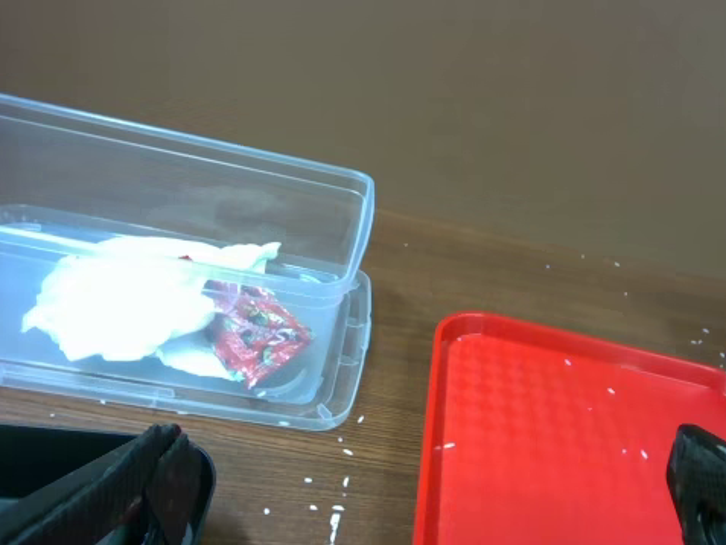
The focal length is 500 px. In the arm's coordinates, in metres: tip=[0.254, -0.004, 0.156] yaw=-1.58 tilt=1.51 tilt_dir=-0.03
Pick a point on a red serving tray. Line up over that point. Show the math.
Red serving tray: pixel (559, 408)
Going straight down, the gripper lands: below the picture
Gap right in the picture ≈ 0.138 m
Gap up in the picture ≈ 0.205 m
Picture right, in the arm's axes = (cos(yaw), sin(yaw)) = (cos(-1.58), sin(-1.58)) = (-0.009, -1.000)
Picture up, in the arm's axes = (-sin(yaw), cos(yaw)) = (1.000, -0.009)
Move = gap right · picture right + gap up · picture up = 0.138 · (-0.009, -1.000) + 0.205 · (1.000, -0.009) = (0.204, -0.140) m
Target = tip + move = (0.254, -0.004) + (0.204, -0.140) = (0.458, -0.144) m
Distance to move = √(0.204² + (-0.140)²) = 0.247 m
Lined up already (within 0.02 m)? 0.247 ≥ 0.02, so no
